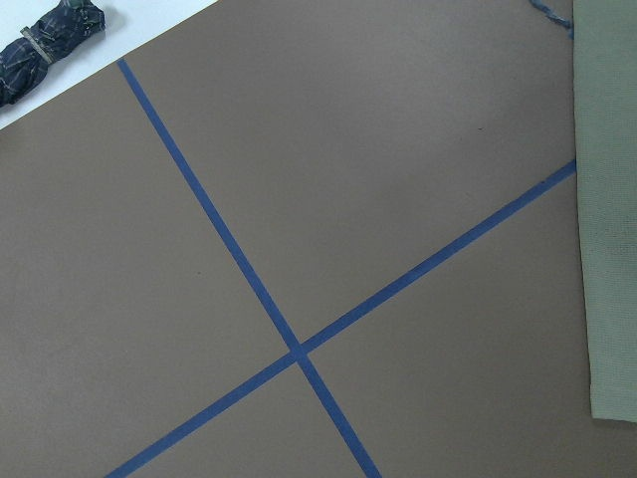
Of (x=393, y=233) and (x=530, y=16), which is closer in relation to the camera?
(x=393, y=233)

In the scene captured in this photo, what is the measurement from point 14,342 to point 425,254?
385 mm

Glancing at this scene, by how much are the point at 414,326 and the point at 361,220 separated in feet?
0.35

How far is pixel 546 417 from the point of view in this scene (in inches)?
13.84

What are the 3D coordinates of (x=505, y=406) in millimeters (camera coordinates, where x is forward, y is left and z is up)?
(358, -144, -128)

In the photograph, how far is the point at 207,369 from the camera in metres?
0.40

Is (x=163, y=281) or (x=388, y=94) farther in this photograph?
(x=388, y=94)

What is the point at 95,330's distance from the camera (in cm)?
42.2

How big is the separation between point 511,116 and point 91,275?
0.43m

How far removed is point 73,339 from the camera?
0.42m

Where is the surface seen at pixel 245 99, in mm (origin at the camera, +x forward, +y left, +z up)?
(490, 78, 151)

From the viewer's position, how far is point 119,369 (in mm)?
406

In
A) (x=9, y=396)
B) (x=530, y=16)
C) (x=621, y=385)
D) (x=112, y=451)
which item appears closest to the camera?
(x=621, y=385)

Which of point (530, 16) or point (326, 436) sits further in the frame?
point (530, 16)

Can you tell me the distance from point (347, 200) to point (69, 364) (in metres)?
0.29

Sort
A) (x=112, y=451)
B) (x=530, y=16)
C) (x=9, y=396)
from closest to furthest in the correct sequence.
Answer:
1. (x=112, y=451)
2. (x=9, y=396)
3. (x=530, y=16)

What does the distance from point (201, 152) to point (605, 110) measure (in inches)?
15.44

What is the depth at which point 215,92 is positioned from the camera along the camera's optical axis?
1.635ft

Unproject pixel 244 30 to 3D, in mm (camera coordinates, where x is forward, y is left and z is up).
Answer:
(524, 84, 239)

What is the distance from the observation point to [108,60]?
2.209 feet

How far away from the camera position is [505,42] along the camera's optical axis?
473 millimetres

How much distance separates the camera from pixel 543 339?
0.37 meters

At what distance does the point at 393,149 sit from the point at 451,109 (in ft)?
0.23
